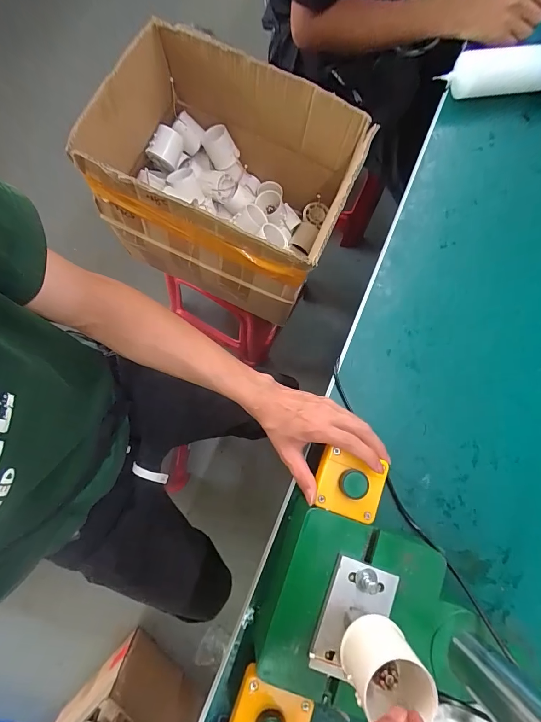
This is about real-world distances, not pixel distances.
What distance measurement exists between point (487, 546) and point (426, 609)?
0.423 ft

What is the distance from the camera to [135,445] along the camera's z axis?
588 mm

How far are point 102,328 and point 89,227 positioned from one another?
383mm

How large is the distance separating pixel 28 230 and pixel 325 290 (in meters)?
1.023

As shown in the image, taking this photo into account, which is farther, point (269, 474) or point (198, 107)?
point (269, 474)

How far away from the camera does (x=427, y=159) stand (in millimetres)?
493

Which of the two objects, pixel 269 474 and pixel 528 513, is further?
pixel 269 474

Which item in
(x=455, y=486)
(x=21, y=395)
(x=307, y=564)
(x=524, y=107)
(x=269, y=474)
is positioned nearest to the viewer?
(x=21, y=395)

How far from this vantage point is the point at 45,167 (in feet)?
1.959

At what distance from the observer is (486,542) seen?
422 millimetres

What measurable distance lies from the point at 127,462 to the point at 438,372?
491 millimetres

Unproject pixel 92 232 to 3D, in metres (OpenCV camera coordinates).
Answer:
(-0.342, -0.246, 0.675)

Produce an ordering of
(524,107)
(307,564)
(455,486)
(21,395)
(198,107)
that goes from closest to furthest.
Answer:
(21,395) < (307,564) < (455,486) < (524,107) < (198,107)

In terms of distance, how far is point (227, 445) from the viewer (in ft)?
3.536

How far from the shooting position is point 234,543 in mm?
1051

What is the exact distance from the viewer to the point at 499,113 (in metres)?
0.499

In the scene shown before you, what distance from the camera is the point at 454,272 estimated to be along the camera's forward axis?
0.477 m

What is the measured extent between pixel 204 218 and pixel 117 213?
173mm

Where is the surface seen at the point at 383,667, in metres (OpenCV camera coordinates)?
(0.084, 0.229, 0.263)

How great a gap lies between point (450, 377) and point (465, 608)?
250 mm

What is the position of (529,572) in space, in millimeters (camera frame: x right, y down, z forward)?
(308, 251, 418)

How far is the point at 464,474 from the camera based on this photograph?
431mm
